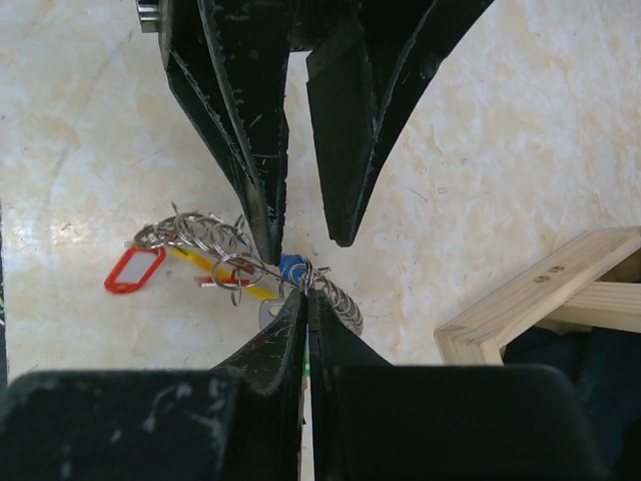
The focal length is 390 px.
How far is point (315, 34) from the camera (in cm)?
13.8
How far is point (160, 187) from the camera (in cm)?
24.6
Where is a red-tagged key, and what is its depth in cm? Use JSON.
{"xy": [138, 263], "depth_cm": 23.2}
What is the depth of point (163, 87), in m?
0.249
